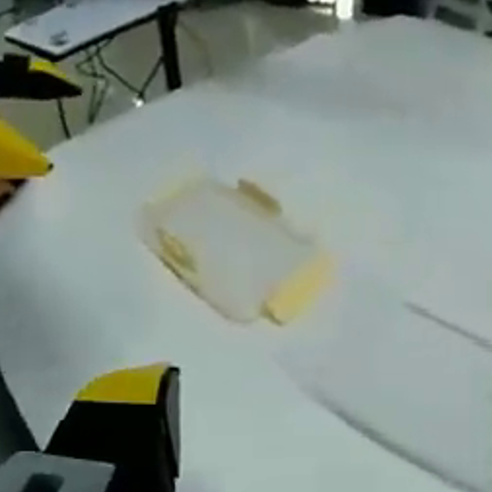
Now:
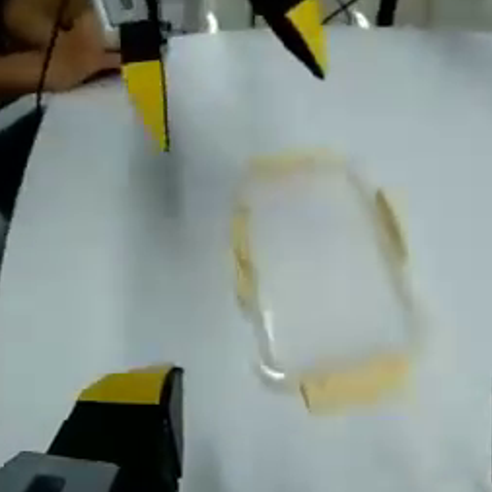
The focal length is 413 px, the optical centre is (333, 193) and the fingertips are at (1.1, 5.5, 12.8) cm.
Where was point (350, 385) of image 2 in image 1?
[293, 295]
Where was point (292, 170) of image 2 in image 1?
[180, 198]
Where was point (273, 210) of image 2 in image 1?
[183, 220]
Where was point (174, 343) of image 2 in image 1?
[156, 347]
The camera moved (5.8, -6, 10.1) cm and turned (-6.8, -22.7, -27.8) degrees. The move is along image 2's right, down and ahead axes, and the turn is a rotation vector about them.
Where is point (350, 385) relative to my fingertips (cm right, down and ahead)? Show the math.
In image 1: (293, 295)
Lens distortion: too large to triangulate
Depth ≈ 21.7 cm
Right of the camera ≈ 1.0 cm
Down from the camera ≈ 11.0 cm
From the fingertips = (right, down, depth) - fingertips = (1.0, 11.0, 21.7) - (1.1, 5.5, 12.8) = (-0.1, 5.5, 8.9) cm
Between the fingers? no
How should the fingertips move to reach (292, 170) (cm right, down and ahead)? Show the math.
In image 1: (180, 198)
Lens distortion: too large to triangulate
Depth ≈ 33.1 cm
Right of the camera = (x - centre x) * depth / focal length = (292 - 333) * 33.1 / 413 = -3.3 cm
Down from the camera = (y - centre y) * depth / focal length = (170 - 193) * 33.1 / 413 = -1.8 cm
From the fingertips = (right, down, depth) - fingertips = (-3.3, -1.8, 33.1) - (1.1, 5.5, 12.8) = (-4.4, -7.3, 20.3) cm
Between the fingers? no
